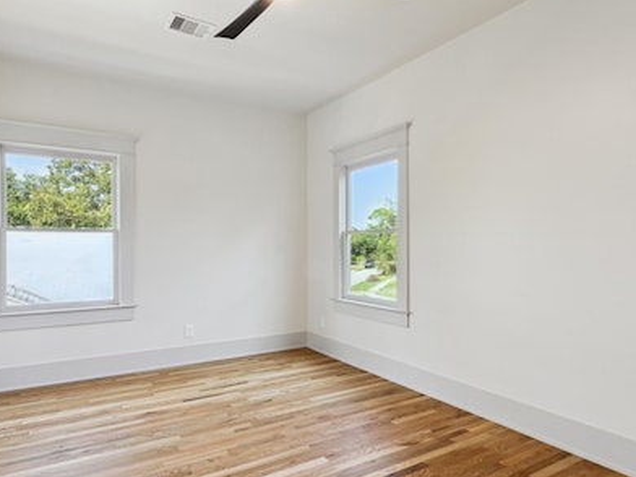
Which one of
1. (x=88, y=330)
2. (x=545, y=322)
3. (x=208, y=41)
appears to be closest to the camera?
(x=545, y=322)

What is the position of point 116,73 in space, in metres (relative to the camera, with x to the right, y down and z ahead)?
(-1.79, -1.46, 4.10)

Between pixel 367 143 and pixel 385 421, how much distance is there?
8.20ft

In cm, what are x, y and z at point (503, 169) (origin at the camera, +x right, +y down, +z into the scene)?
(127, -47, 308)

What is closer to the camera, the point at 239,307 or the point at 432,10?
the point at 432,10

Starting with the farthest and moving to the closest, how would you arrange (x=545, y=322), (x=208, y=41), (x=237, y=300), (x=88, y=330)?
(x=237, y=300) > (x=88, y=330) > (x=208, y=41) > (x=545, y=322)

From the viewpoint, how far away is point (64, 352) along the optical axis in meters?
4.01

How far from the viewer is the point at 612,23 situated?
248cm

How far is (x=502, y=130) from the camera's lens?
309cm

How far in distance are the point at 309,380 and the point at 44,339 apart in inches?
91.8

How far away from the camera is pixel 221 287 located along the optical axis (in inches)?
189

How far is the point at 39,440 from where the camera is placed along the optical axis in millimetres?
2817

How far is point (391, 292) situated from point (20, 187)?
3397 millimetres

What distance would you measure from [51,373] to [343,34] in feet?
12.2

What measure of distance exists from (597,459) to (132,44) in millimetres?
4189

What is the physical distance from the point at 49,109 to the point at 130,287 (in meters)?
1.71

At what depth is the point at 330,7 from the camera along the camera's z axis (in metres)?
2.97

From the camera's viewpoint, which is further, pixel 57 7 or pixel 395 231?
pixel 395 231

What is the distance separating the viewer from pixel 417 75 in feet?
12.4

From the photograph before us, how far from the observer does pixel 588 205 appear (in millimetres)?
2586

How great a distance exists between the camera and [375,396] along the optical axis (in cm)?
359

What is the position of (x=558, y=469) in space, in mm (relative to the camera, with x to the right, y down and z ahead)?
(1329, 1275, 2413)

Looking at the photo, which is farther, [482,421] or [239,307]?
[239,307]
